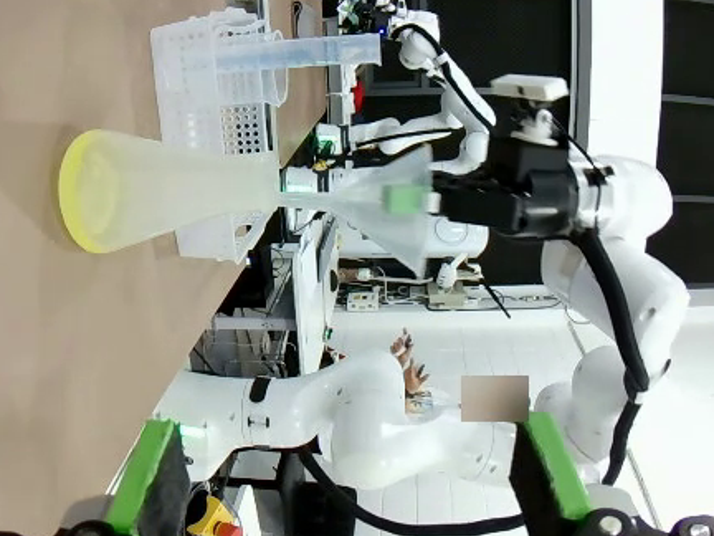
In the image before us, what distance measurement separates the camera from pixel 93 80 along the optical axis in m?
0.470

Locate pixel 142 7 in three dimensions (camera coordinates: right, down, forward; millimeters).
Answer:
(-226, -275, 563)

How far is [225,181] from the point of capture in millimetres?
442

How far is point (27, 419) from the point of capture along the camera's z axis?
372 millimetres

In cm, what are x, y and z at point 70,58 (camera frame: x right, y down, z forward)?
(-23.3, -17.0, 42.8)

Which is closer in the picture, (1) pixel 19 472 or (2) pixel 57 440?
(1) pixel 19 472

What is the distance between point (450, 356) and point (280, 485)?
6.363ft

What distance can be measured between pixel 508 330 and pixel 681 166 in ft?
6.685

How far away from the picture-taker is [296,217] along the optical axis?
200.1 cm

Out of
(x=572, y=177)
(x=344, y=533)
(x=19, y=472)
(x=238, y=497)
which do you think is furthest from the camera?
(x=344, y=533)

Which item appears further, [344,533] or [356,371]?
[344,533]

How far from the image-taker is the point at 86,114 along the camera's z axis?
0.463 m

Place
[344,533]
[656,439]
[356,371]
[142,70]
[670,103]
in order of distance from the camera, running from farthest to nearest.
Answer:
[670,103] > [656,439] > [344,533] > [356,371] > [142,70]

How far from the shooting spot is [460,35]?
14.046 ft

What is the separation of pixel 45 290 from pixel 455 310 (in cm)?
478.8

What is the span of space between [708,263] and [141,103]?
5514 millimetres

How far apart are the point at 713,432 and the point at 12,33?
4344mm

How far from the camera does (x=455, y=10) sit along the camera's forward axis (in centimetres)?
419.9

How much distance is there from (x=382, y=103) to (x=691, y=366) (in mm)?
3185

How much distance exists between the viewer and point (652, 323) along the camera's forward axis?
0.537m

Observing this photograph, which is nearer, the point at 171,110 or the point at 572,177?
the point at 572,177

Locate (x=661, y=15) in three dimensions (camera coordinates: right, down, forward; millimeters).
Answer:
(2315, -1902, 3845)

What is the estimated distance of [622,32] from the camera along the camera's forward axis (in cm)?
393.0
